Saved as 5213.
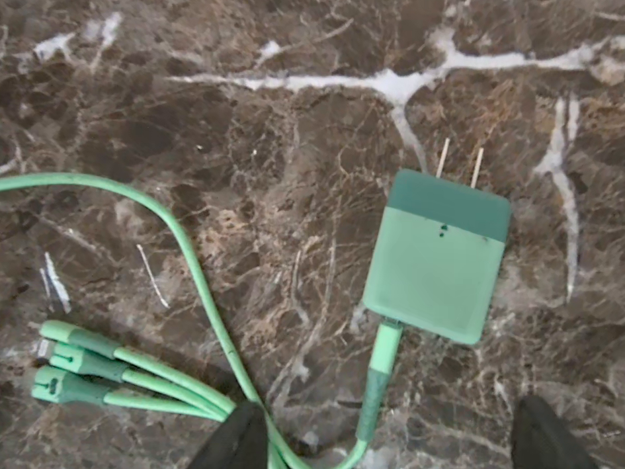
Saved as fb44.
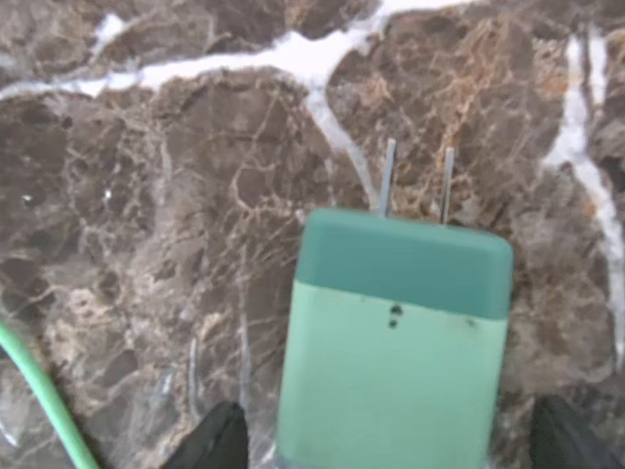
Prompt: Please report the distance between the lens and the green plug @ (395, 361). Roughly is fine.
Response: 0.08 meters

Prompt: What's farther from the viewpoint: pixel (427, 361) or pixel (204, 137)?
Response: Pixel (204, 137)

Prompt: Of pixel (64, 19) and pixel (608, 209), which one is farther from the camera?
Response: Pixel (64, 19)

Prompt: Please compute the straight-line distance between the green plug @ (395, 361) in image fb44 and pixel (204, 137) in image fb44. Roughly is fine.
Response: 0.07 meters

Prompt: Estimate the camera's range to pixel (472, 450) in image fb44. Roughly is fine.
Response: 0.08 meters

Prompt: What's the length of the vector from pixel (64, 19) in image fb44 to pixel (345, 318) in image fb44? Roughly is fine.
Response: 0.11 meters

